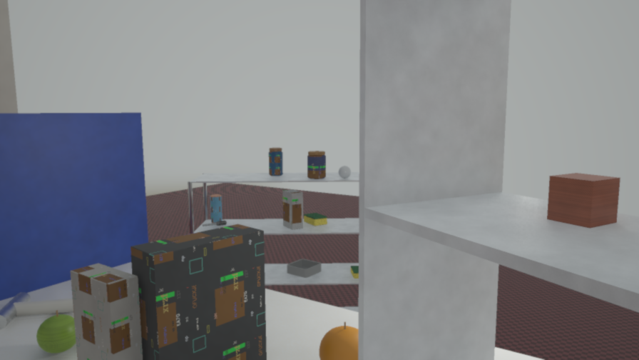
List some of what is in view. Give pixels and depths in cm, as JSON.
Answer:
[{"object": "block", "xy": [583, 199], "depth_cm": 42.7}]

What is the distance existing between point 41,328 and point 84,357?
177 mm

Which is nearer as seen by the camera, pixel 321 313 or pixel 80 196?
pixel 321 313

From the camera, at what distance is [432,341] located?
0.591 meters

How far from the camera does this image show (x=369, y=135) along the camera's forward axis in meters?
0.513

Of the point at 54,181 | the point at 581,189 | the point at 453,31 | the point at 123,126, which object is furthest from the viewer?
the point at 123,126

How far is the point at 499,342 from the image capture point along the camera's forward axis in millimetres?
2100

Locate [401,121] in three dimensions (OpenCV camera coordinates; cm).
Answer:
(9.0, -6.4, 52.9)

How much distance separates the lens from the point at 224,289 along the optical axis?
644 mm

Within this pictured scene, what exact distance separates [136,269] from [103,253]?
619 millimetres

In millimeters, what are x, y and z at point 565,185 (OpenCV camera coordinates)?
(225, 5, 440)

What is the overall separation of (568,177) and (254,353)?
1.574ft

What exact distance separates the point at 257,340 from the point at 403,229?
34.1 cm

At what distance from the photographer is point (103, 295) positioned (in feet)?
1.860

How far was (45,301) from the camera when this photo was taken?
89.4 cm

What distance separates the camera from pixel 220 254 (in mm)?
634

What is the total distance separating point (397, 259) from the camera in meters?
0.550

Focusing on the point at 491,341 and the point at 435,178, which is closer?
the point at 435,178
